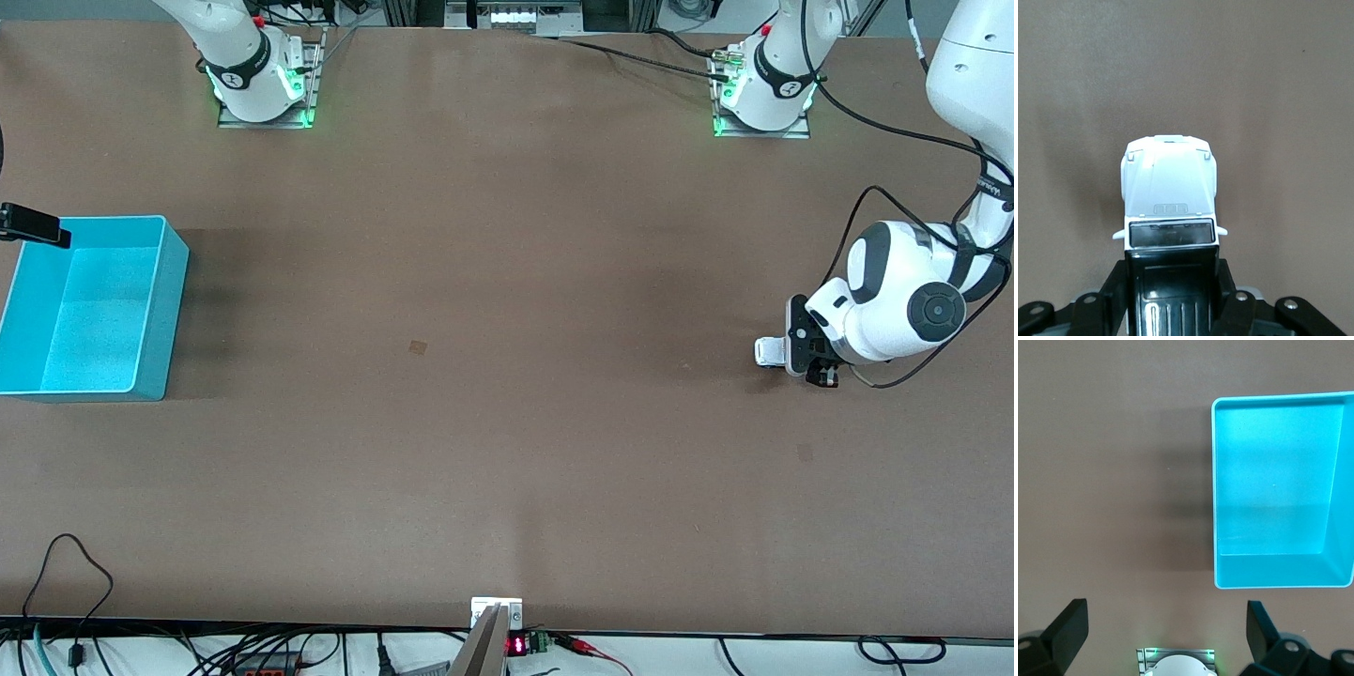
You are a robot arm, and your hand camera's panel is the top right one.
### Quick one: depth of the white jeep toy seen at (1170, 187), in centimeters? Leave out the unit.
13.3

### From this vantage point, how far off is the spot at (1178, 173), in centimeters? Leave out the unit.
13.4

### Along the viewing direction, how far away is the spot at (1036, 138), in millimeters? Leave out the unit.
161

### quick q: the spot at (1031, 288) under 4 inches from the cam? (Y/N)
N

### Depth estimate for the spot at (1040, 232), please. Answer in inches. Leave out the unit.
6.5

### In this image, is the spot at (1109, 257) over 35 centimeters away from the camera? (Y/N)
N

